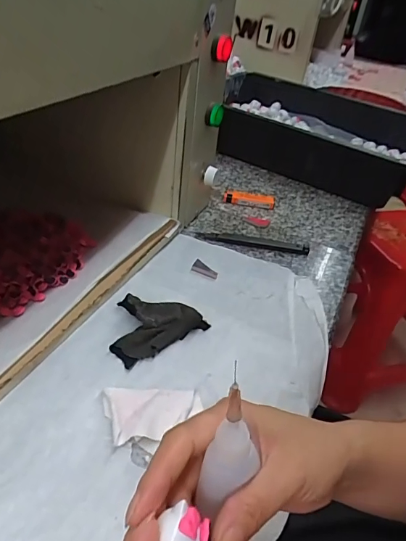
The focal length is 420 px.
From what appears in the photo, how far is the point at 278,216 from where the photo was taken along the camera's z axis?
2.217ft

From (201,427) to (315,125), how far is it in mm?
1011

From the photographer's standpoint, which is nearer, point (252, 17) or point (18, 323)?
point (18, 323)

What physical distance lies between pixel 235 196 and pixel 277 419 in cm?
51.1

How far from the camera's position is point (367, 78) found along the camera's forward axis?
2.392m

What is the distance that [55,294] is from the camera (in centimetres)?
42.2

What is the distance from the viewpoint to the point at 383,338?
1.294 meters

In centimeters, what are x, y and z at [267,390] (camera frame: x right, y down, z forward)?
(5.9, 10.8, 37.9)

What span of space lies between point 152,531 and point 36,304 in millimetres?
293

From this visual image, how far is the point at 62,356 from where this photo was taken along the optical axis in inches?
14.72

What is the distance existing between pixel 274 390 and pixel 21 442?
21.1cm

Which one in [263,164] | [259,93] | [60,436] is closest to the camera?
[60,436]

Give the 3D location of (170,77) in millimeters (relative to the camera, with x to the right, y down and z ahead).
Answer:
(-33, -192, 417)

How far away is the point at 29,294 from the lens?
16.14 inches

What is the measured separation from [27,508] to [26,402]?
8.2 cm

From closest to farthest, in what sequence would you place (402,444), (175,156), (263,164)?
(402,444), (175,156), (263,164)

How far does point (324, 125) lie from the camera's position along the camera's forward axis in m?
1.048

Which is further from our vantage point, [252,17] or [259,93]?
[252,17]

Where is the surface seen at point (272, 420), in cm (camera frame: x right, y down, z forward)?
(3.6, 7.8, 21.8)

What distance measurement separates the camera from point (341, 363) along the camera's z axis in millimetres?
1283

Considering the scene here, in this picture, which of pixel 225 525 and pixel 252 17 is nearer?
pixel 225 525

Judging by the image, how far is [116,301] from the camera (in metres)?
0.441

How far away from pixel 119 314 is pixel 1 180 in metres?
0.245
